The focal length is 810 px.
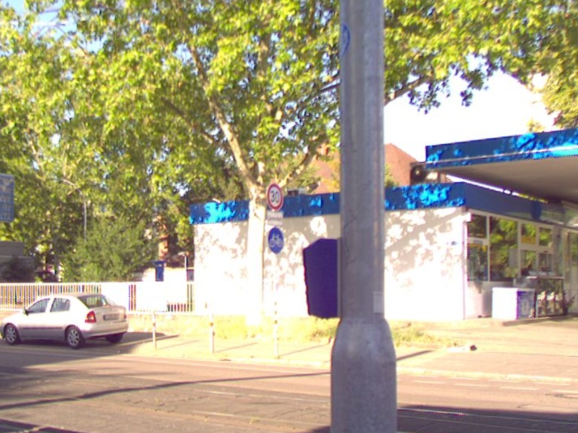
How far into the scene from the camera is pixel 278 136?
20.7 metres

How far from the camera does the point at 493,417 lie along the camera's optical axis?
878 centimetres

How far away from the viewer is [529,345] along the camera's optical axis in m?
19.0

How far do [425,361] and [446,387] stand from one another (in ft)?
13.6

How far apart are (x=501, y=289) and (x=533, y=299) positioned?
4.41 feet

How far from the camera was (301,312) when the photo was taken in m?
26.5

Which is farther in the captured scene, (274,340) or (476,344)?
(274,340)

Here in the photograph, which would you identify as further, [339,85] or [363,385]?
[363,385]

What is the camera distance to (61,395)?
9.82m

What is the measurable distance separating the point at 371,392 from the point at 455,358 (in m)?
6.76

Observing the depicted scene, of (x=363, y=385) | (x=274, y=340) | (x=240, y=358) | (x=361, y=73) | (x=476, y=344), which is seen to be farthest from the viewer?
(x=274, y=340)

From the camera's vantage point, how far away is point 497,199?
2613cm

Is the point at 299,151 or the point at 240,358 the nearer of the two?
the point at 240,358

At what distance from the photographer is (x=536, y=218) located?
29525mm

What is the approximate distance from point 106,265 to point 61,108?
40.1ft

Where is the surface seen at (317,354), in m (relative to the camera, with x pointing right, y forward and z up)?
(0.58, 18.18, -2.99)

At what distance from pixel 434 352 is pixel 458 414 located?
947 cm

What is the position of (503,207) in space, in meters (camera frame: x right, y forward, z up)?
(6.46, 26.65, 0.22)

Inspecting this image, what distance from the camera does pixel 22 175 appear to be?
53.3 meters

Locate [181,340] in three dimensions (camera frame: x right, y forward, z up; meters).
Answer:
(-2.95, 21.94, -3.31)

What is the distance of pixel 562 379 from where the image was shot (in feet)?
47.3

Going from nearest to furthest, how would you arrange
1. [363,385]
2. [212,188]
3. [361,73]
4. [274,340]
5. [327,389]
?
[361,73], [327,389], [363,385], [274,340], [212,188]

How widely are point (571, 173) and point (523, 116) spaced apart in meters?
40.6
